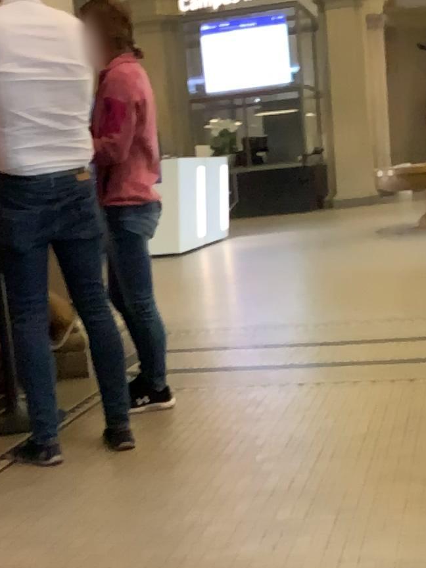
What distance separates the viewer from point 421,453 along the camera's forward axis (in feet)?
11.0

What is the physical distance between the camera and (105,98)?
4111 mm

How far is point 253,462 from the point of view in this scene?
11.3 ft

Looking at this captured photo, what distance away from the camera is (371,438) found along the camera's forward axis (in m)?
3.59

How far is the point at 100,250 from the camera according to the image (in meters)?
3.90

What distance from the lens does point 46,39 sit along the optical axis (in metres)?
3.57

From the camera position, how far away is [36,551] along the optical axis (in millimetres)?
2787

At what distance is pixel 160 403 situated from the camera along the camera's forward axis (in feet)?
14.6

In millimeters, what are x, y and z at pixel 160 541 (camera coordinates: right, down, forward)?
(-143, 690, 2783)

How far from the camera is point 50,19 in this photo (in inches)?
142
